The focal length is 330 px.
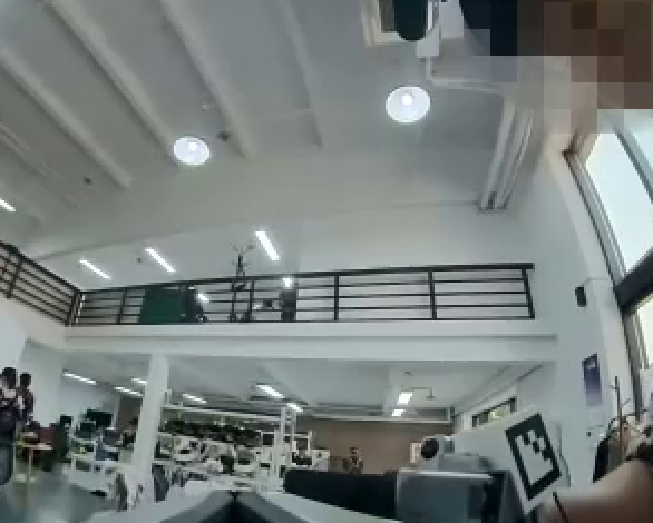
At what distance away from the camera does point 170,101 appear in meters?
5.326

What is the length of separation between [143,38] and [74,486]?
24.212ft

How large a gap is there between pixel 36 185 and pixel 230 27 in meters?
5.800

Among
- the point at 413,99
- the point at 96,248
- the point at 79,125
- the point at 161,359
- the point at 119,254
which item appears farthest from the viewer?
the point at 119,254

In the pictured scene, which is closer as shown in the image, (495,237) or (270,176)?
(495,237)

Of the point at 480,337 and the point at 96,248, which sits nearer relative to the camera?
the point at 480,337

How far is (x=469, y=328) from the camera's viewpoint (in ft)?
13.909

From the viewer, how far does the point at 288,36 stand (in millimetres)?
4540

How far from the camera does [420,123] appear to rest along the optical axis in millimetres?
5595

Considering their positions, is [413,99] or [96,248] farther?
[96,248]

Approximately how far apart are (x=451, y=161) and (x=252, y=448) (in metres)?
5.369

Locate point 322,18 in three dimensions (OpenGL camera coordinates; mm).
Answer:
(104, 3201, -4205)

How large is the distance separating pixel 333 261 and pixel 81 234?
19.193 ft

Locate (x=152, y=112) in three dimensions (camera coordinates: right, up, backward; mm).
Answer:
(-2903, 2800, -5380)

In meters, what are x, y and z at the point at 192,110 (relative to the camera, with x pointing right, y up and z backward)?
(-2.190, 2.758, -5.529)

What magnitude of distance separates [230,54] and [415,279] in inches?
165.44

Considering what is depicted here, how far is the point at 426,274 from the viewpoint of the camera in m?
4.886

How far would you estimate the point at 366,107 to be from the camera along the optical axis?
212.92 inches

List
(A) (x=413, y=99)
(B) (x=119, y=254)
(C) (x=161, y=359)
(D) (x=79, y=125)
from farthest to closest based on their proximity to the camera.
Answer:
(B) (x=119, y=254)
(D) (x=79, y=125)
(C) (x=161, y=359)
(A) (x=413, y=99)

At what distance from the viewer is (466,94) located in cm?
494.7

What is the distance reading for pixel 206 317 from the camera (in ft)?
18.166

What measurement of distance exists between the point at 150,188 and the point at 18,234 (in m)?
4.293

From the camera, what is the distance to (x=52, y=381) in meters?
5.531
